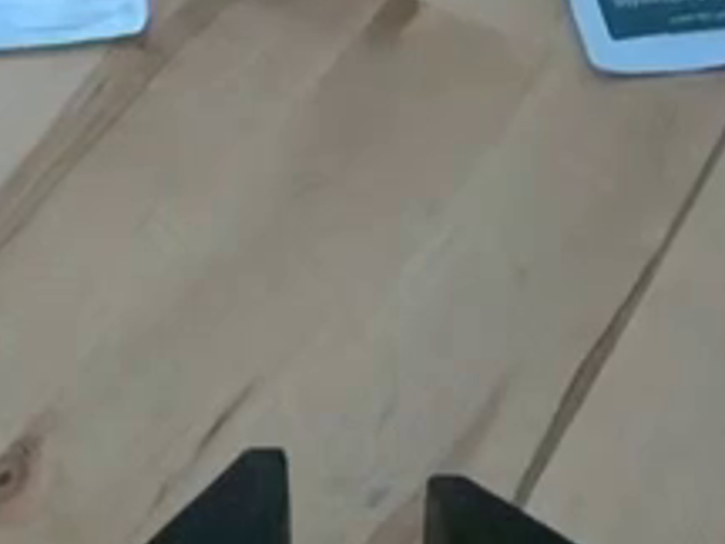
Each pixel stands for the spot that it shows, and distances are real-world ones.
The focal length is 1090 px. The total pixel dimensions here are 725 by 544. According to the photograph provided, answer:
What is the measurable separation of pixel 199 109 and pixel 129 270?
4.7cm

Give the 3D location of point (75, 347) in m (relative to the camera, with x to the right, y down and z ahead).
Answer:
(-0.057, 0.015, 0.210)

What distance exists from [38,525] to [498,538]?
0.123 m

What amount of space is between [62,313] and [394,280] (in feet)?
0.222

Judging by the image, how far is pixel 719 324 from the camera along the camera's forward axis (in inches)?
8.64

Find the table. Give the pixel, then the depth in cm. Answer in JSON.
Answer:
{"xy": [169, 219], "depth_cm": 23.0}

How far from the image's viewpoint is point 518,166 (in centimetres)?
24.2

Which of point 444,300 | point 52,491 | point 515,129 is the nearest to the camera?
point 52,491

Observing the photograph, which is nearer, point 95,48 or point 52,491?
point 52,491

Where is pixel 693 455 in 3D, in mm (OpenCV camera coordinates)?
(59, 33, 203)

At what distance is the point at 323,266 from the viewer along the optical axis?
22.4cm

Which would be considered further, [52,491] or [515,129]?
[515,129]

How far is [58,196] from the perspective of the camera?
23.3 cm

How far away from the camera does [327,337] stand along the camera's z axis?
0.214 m

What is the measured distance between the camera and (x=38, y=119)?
0.807ft

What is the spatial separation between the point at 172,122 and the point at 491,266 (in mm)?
79

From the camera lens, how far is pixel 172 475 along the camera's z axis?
195 mm

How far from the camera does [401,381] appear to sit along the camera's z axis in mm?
209
